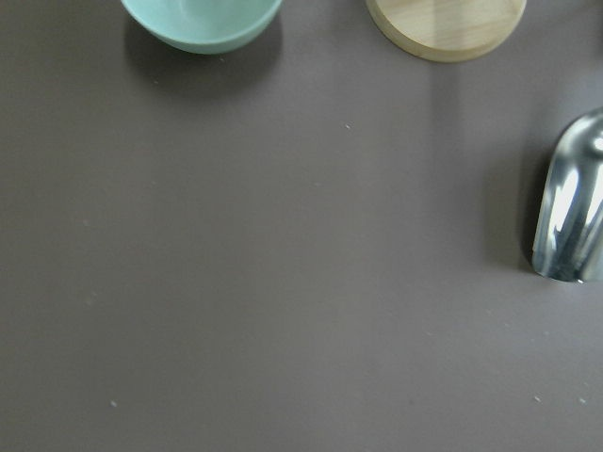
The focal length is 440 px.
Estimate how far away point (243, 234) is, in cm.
36.5
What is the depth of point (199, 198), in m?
0.366
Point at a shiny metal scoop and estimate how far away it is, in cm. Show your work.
Pixel: (568, 242)
Edge pixels: (567, 129), (567, 281)
Apparent span = 281 - 129 = 152 px
True span ≈ 12.7 cm
Distance from the camera = focal length × true span / apparent span = 440 × 12.7 / 152 = 36.8 cm
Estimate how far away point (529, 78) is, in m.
0.393
